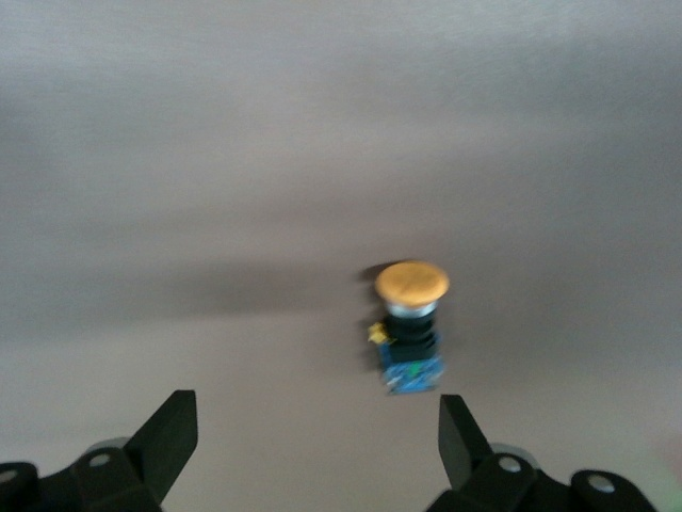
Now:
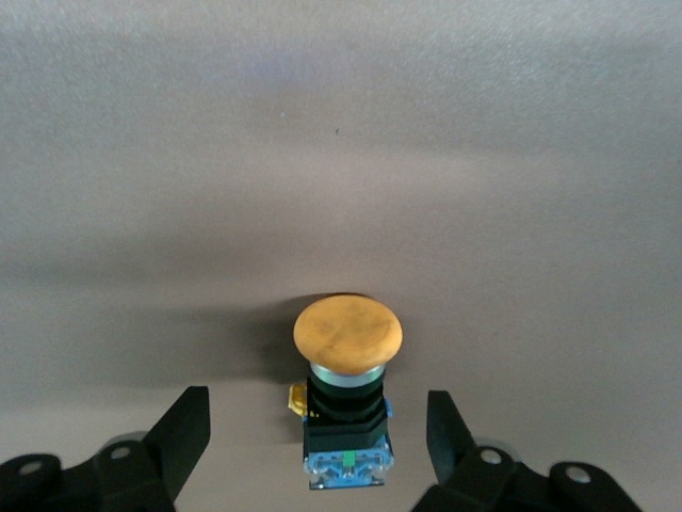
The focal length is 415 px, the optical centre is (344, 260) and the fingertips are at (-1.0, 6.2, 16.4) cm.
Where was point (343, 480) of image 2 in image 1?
[410, 387]
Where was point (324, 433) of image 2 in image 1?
[397, 352]
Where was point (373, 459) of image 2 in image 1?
[429, 368]
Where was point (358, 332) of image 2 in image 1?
[418, 282]
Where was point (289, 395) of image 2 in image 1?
[366, 334]
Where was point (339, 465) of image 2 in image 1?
[406, 375]
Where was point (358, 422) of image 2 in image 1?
[420, 342]
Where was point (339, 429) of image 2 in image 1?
[407, 349]
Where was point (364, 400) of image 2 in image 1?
[423, 327]
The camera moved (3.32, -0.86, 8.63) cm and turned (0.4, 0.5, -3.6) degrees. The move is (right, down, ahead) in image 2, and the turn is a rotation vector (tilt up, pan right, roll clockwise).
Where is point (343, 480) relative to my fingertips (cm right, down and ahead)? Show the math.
Match in image 1: (410, 387)
Lens distortion: small
With the camera's turn undone = (410, 387) rotated by (-0.4, -0.5, 3.6) degrees = (398, 394)
Shift in y = 394 − 480 = -86 px
Pixels from centre = 394 − 260 = 134 px
Depth = (focal length × move down − pixels from centre × move ahead) ÷ shift = (415 × (-0.86) − 134 × 8.63) ÷ (-86) = (-356.9 − 1156.42) ÷ (-86) = -1513.32 ÷ (-86) = 17.6 cm
Right of the camera = (x − centre x) × depth ÷ focal length = (343 − 344) × 17.6 ÷ 415 = 0.0 cm
Down from the camera = (y − centre y) × depth ÷ focal length = (480 − 260) × 17.6 ÷ 415 = 9.3 cm
Offset = (right, down, depth) − fingertips = (0.0, 9.3, 17.6) − (-1.0, 6.2, 16.4) = (1.0, 3.1, 1.2) cm
Is that point where the fingertips would close? no
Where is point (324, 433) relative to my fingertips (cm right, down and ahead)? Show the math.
Match in image 1: (397, 352)
Lens distortion: small
With the camera's turn undone = (397, 352) rotated by (-0.4, -0.5, 3.6) degrees = (387, 358)
Shift in y = 358 − 433 = -75 px
Pixels from centre = 358 − 260 = 98 px
Depth = (focal length × move down − pixels from centre × move ahead) ÷ shift = (415 × (-0.86) − 98 × 8.63) ÷ (-75) = (-356.9 − 845.74) ÷ (-75) = -1202.64 ÷ (-75) = 16.0 cm
Right of the camera = (x − centre x) × depth ÷ focal length = (324 − 344) × 16.0 ÷ 415 = -0.8 cm
Down from the camera = (y − centre y) × depth ÷ focal length = (433 − 260) × 16.0 ÷ 415 = 6.7 cm
Offset = (right, down, depth) − fingertips = (-0.8, 6.7, 16.0) − (-1.0, 6.2, 16.4) = (0.2, 0.5, -0.4) cm
Is that point where the fingertips would close? yes
